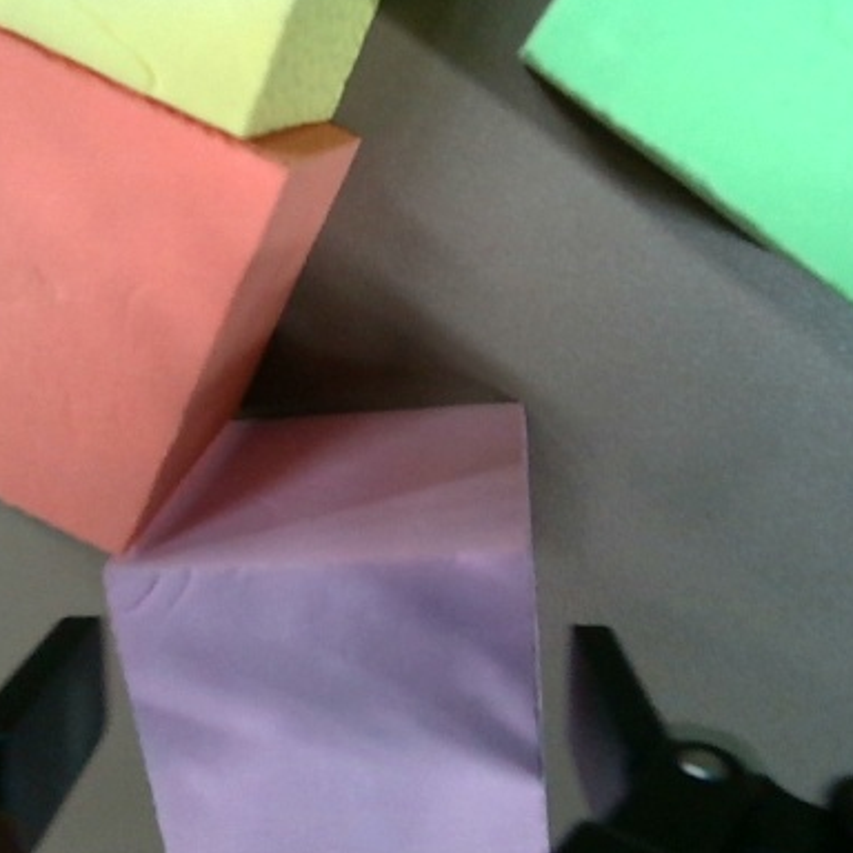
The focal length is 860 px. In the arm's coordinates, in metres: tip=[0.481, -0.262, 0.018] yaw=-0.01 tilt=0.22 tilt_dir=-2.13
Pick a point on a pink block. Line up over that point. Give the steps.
Pink block: at (29, 252)
Spot straight below the gripper: (337, 674)
Error right in the picture ≈ -0.031 m
Error up in the picture ≈ 0.088 m
Picture right, in the arm's axes = (cos(yaw), sin(yaw)) = (cos(-0.01), sin(-0.01)) = (1.000, -0.010)
Picture up, in the arm's axes = (-sin(yaw), cos(yaw)) = (0.010, 1.000)
Move = error right * picture right + error up * picture up = -0.031 * (1.000, -0.010) + 0.088 * (0.010, 1.000) = (-0.030, 0.088) m
New position = tip + move = (0.481, -0.262) + (-0.030, 0.088) = (0.451, -0.174) m
Length of the move = sqrt((-0.030)^2 + 0.088^2) = 0.093 m
Lined up before moving (within 0.02 m)? 0.093 >= 0.02, so no
